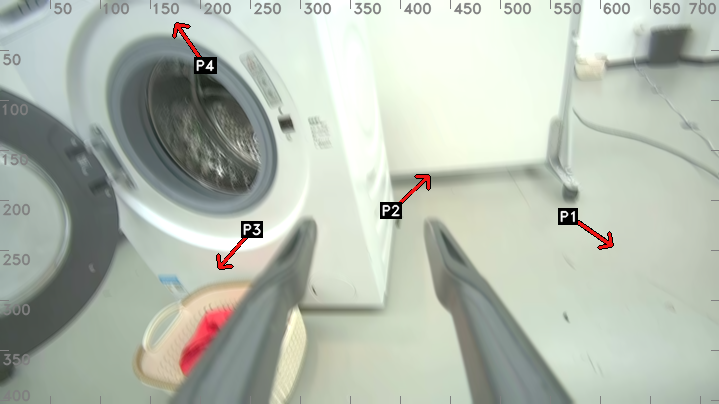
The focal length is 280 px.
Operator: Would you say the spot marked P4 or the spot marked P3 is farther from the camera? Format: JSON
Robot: {"estimate": "spot marked P3"}
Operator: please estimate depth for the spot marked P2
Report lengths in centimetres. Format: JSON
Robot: {"estimate_cm": 127.3}
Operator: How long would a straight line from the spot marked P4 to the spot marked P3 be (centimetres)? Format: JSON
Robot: {"estimate_cm": 47.9}
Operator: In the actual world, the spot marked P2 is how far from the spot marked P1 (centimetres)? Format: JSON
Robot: {"estimate_cm": 72.1}
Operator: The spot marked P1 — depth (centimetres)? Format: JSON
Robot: {"estimate_cm": 70.4}
